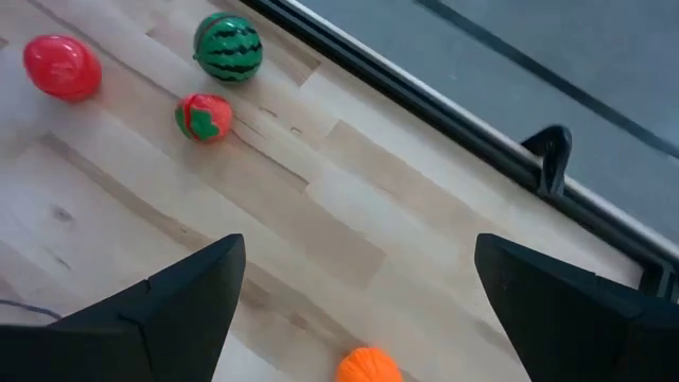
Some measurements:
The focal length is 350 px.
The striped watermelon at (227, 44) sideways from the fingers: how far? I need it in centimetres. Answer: 10.9 left
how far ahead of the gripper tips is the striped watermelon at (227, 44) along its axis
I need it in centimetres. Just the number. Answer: 23.3
